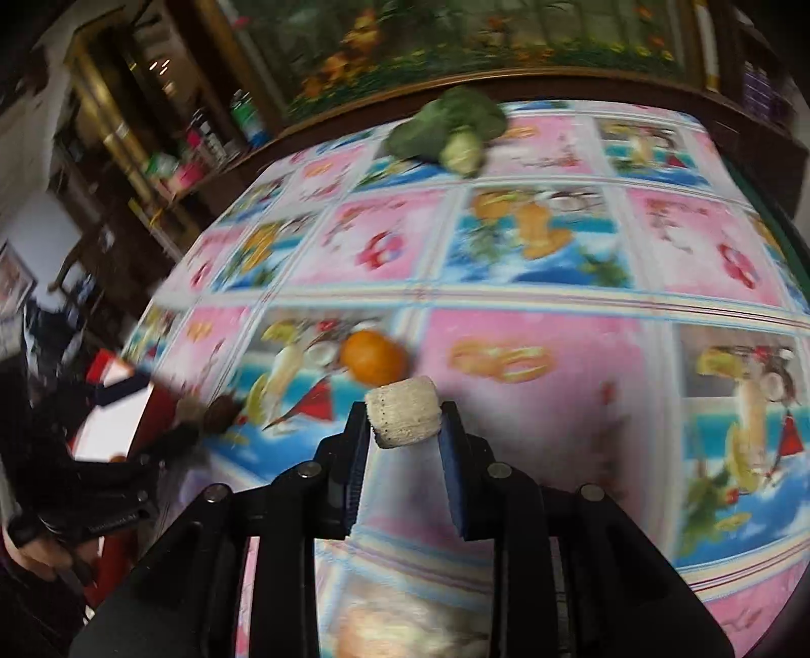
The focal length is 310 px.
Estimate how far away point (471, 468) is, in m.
0.08
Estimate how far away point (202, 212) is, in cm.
170.2
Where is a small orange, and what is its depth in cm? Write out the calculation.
Pixel: (375, 359)
Edge pixels: (361, 382), (388, 338)
Span in the image = √((388 - 361)² + (382 - 338)²) = 52 px
True span ≈ 2.5 cm
Distance from the camera = focal length × true span / span in the image = 310 × 2.5 / 52 = 14.9 cm
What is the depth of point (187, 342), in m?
0.27
